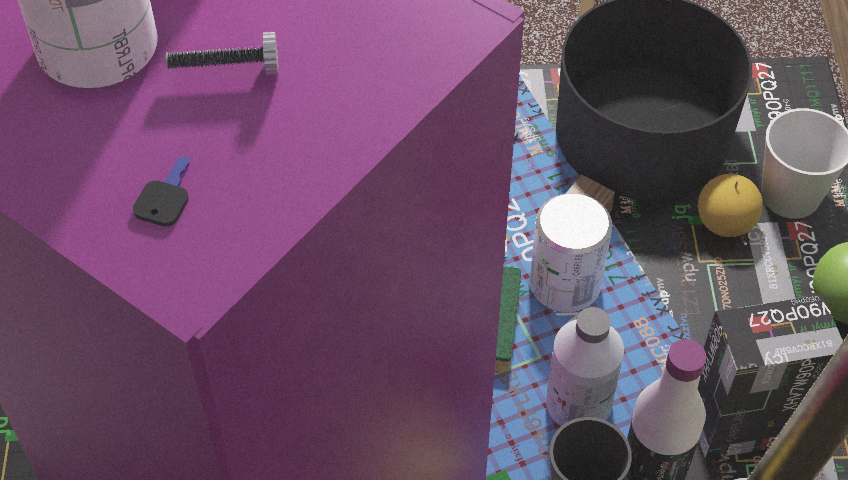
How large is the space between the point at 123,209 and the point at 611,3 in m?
0.90

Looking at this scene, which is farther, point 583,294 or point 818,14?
point 818,14

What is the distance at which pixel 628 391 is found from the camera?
135.7cm

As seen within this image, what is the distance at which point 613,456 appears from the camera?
48.93 inches

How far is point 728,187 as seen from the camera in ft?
4.69

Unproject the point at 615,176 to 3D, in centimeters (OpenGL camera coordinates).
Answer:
(20.4, 6.8, -147.5)

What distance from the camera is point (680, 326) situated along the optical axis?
1401 mm

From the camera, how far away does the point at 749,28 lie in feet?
9.65

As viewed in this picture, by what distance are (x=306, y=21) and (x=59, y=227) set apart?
19.2 cm

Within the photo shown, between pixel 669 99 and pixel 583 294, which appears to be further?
pixel 669 99

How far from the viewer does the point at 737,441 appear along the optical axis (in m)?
1.29

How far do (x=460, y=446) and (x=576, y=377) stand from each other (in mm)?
147

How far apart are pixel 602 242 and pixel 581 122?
0.17 m

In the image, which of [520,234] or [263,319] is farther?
[520,234]

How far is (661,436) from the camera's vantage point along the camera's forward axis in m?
1.17

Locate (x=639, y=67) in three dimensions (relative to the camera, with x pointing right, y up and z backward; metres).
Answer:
(0.249, 0.199, -1.603)

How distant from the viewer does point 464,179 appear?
86.0cm
